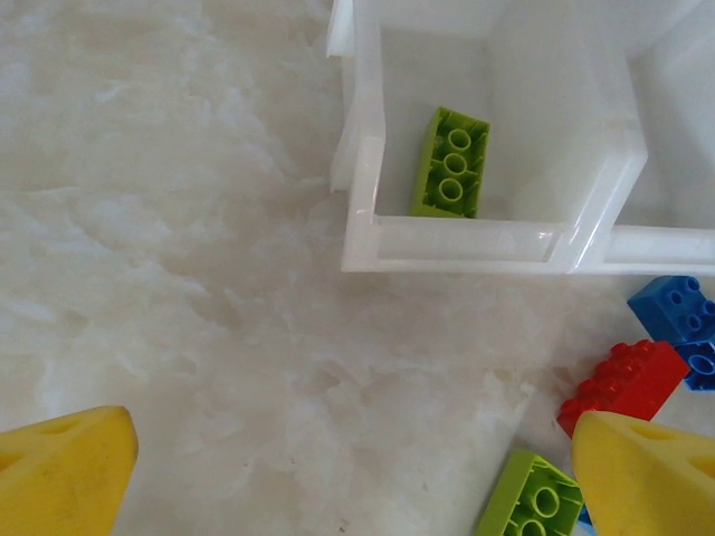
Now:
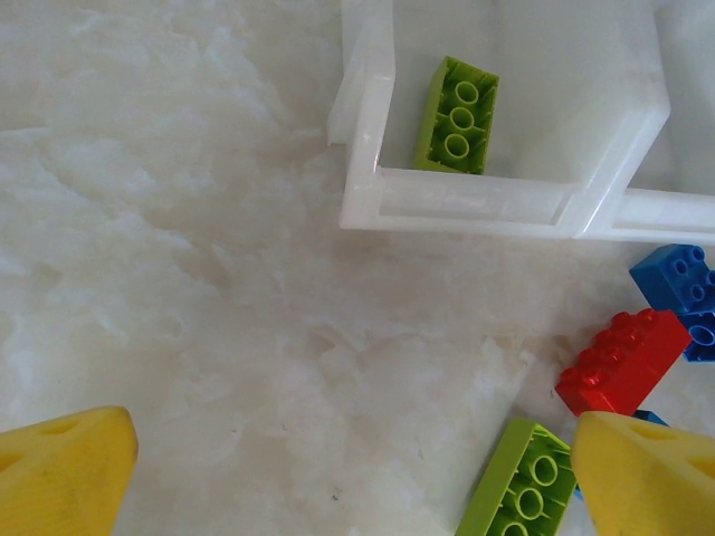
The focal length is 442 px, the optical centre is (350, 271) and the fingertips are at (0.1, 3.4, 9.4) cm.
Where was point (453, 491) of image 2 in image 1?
[457, 524]
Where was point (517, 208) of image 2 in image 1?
[510, 247]
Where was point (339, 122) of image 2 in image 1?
[339, 172]
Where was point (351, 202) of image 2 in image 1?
[351, 248]
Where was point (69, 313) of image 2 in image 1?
[95, 355]
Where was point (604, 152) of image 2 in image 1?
[589, 194]
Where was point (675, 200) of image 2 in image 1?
[663, 235]
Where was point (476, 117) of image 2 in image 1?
[469, 162]
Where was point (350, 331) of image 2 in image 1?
[354, 367]
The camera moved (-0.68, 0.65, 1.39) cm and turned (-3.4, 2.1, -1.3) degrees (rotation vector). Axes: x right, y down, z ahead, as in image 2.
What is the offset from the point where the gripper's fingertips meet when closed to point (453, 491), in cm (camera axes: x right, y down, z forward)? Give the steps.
Same point in image 1: (457, 524)
Lens distortion: small
Without the rotation = (457, 524) rotated by (3.4, -2.1, 1.3) degrees = (432, 491)
Disparity in x = 432 − 453 = -21 px
Pixels from centre = 432 − 350 = 82 px
Depth = (focal length × move right − pixels from centre × move ahead) ÷ disparity = (442 × (-0.68) − 82 × 1.39) ÷ (-21) = (-300.56 − 113.98) ÷ (-21) = -414.54 ÷ (-21) = 19.7 cm
Right of the camera ≈ 4.7 cm
Down from the camera ≈ 9.9 cm
Offset = (right, down, depth) − fingertips = (4.7, 9.9, 19.7) − (0.1, 3.4, 9.4) = (4.6, 6.5, 10.3) cm
Would the fingertips close on that exact spot? no
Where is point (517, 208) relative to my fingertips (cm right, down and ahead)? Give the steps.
Same point in image 1: (510, 247)
Lens distortion: small
Without the rotation = (510, 247) rotated by (3.4, -2.1, 1.3) degrees = (493, 224)
Disparity in x = 493 − 517 = -24 px
Pixels from centre = 493 − 350 = 143 px
Depth = (focal length × move right − pixels from centre × move ahead) ÷ disparity = (442 × (-0.68) − 143 × 1.39) ÷ (-24) = (-300.56 − 198.77) ÷ (-24) = -499.33 ÷ (-24) = 20.8 cm
Right of the camera = (x − centre x) × depth ÷ focal length = (517 − 350) × 20.8 ÷ 442 = 7.9 cm
Down from the camera = (y − centre y) × depth ÷ focal length = (208 − 271) × 20.8 ÷ 442 = -3.0 cm
Offset = (right, down, depth) − fingertips = (7.9, -3.0, 20.8) − (0.1, 3.4, 9.4) = (7.8, -6.4, 11.4) cm
Would the fingertips close on that exact spot? no
